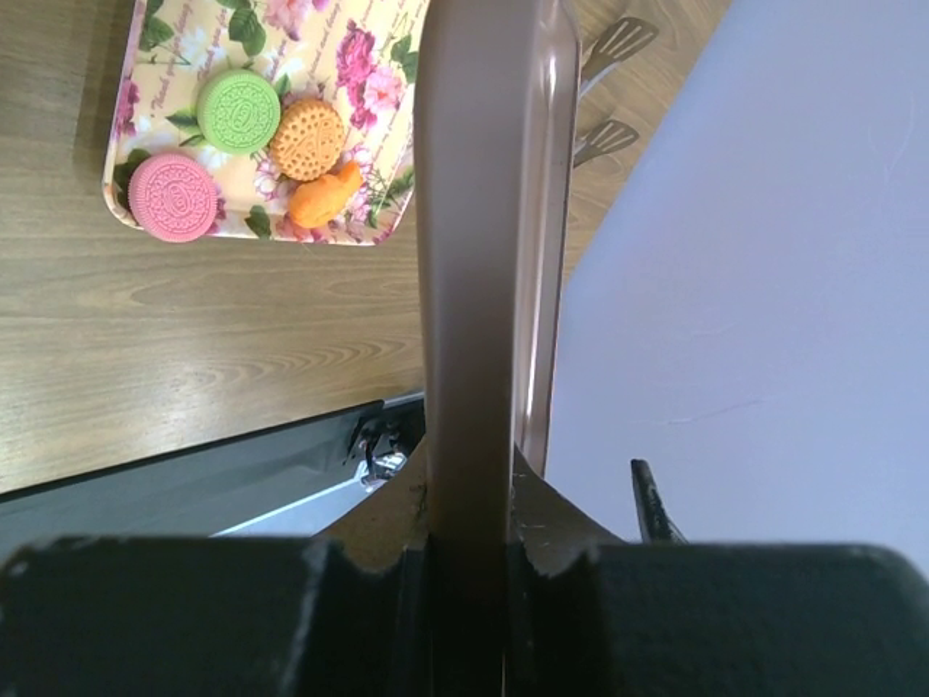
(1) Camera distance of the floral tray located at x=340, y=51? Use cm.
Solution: 32.5 centimeters or so.
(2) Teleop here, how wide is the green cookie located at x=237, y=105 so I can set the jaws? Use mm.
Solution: Probably around 44 millimeters.
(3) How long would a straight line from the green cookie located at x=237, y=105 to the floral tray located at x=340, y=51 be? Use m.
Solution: Roughly 0.073 meters.
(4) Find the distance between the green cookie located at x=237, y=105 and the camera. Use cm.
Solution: Somewhere near 29.2 centimeters.
